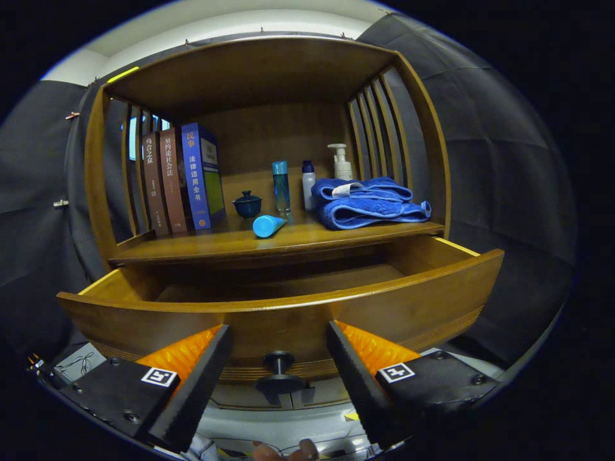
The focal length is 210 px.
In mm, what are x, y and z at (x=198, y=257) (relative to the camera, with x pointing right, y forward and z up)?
(-135, 234, -39)

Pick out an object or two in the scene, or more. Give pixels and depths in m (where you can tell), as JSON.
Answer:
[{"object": "small dark blue lidded cup", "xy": [246, 203], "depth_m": 0.456}, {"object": "white bottle", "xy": [309, 184]}, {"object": "pump bottle", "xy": [341, 161], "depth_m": 0.500}, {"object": "folded blue towel", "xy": [365, 202], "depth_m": 0.304}, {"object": "tall blue bottle", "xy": [282, 186], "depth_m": 0.485}, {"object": "wooden drawer", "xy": [278, 307], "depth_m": 0.131}]

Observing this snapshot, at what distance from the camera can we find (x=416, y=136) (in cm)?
73.3

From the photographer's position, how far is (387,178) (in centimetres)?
41.2

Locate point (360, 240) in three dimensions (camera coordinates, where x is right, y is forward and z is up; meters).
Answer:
(0.068, 0.260, -0.014)

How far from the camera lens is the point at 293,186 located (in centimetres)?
57.9

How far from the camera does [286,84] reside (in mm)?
386

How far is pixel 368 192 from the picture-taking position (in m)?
0.32

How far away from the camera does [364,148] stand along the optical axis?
542 millimetres

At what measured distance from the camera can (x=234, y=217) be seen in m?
0.52

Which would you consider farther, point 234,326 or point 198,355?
point 234,326

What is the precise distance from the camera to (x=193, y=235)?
1.132 feet

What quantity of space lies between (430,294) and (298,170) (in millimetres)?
510

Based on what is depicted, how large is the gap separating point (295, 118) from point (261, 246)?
49.5 cm

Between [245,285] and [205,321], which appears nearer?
[205,321]

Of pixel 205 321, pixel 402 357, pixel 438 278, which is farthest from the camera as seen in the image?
pixel 438 278

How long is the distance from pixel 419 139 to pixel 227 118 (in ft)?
2.50

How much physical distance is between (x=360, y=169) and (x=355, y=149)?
0.07m
